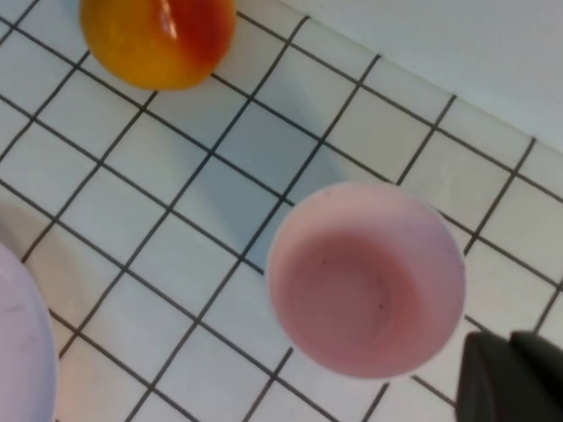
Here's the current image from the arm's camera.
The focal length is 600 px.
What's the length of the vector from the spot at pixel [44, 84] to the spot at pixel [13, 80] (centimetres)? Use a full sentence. The distance of the spot at pixel [44, 84] from the spot at pixel [13, 80] is about 2.1 cm.
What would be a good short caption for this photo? Pink cup on a grid-lined surface
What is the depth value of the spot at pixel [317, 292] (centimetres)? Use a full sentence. The camera sees the spot at pixel [317, 292] at a depth of 35.0 cm.
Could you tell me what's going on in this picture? A pink cup sits on a white surface with a dark grid of lines, with a shiny yellow and red object above it, part of a pale round item at the left edge and something dark in the bottom right corner.
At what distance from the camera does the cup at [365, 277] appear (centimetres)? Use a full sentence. The range from the camera to the cup at [365, 277] is 35.2 cm.
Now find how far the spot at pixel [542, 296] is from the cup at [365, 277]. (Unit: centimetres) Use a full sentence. Measured point to point, the cup at [365, 277] and the spot at pixel [542, 296] are 9.9 cm apart.
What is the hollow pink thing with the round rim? A cup
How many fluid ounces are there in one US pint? 16 fluid ounces
